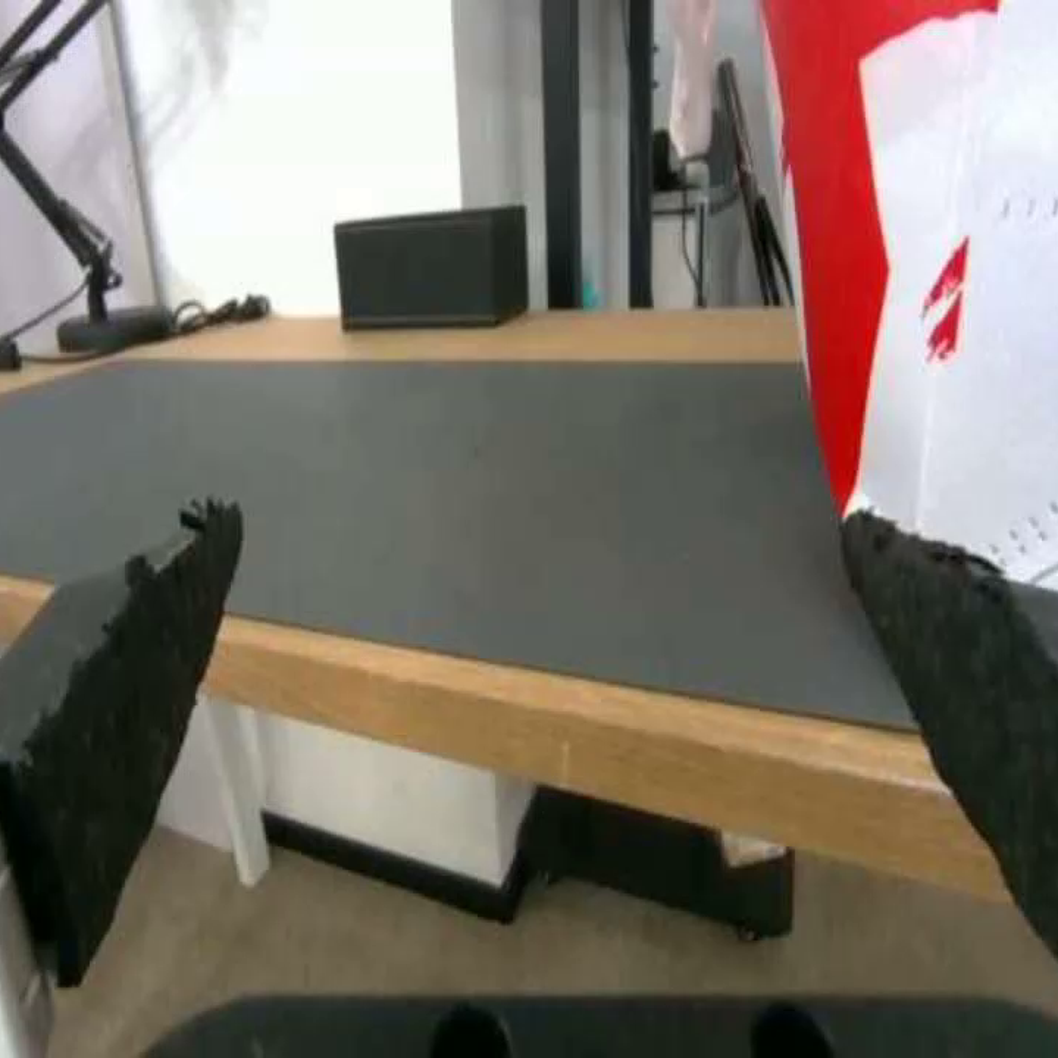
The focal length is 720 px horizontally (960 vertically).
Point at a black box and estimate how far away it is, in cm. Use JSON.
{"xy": [426, 269], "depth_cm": 82.0}
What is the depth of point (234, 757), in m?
1.29
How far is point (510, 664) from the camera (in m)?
0.26
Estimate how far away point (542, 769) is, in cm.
24.9
